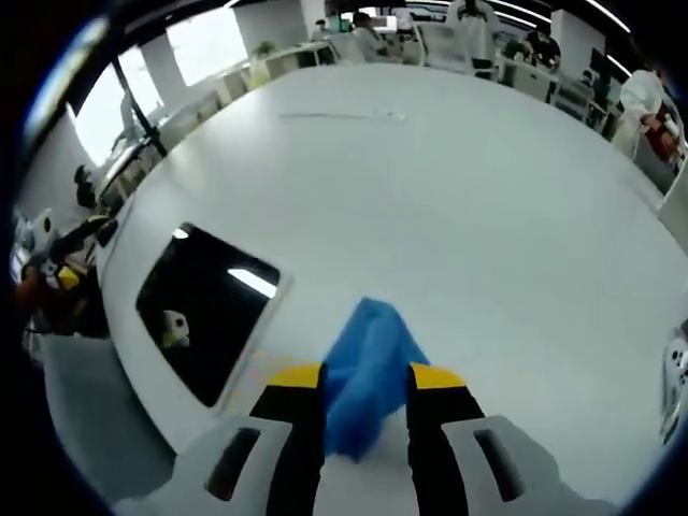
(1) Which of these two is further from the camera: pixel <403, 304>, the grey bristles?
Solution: I'd need a view that shows the grey bristles, and this one doesn't.
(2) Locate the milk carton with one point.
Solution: I don't see any milk carton in this image.
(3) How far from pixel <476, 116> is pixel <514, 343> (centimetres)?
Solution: 44.0cm
